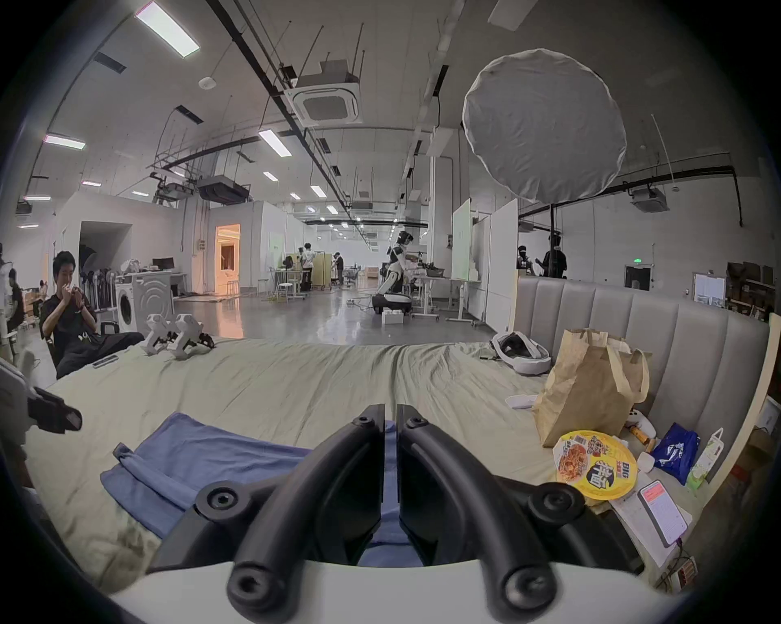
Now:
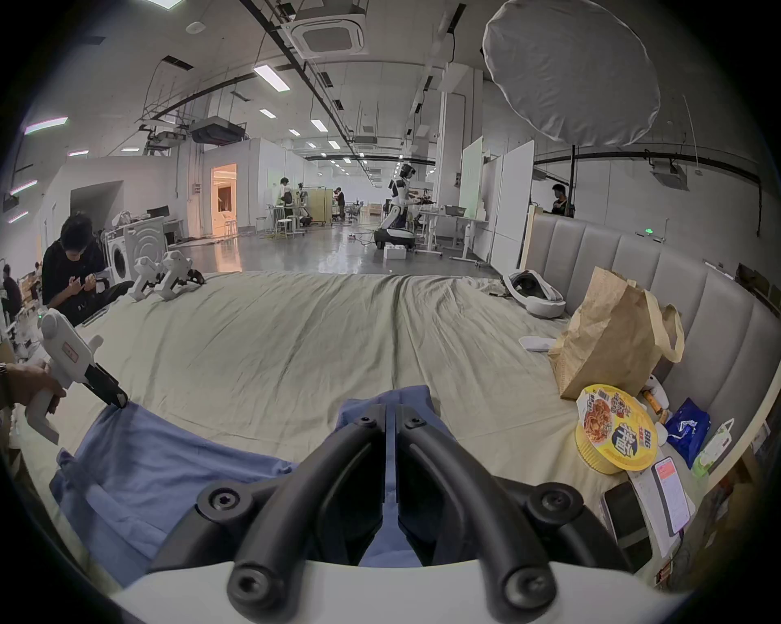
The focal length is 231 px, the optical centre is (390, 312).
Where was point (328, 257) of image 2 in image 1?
[327, 322]
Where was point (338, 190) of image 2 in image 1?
[337, 255]
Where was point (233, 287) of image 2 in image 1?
[243, 354]
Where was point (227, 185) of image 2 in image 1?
[230, 243]
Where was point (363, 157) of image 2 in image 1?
[359, 222]
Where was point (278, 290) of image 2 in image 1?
[285, 360]
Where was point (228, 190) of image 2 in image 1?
[231, 249]
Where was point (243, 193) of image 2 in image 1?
[246, 253]
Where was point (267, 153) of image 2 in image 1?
[269, 216]
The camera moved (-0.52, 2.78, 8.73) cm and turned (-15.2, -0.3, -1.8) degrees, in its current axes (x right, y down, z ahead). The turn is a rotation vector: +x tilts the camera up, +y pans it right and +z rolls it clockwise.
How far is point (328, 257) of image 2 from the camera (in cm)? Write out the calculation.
In image 1: (327, 322)
Lens distortion: small
Corrected for the turn = (327, 322) rotated by (15.2, 0.3, 1.8) degrees = (327, 258)
Parallax in x = 327 - 328 = -1 px, too small to triangulate
Estimated depth ~ 344.3 cm
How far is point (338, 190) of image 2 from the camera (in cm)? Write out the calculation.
In image 1: (337, 255)
Lens distortion: too large to triangulate
Estimated depth ~ 591.9 cm
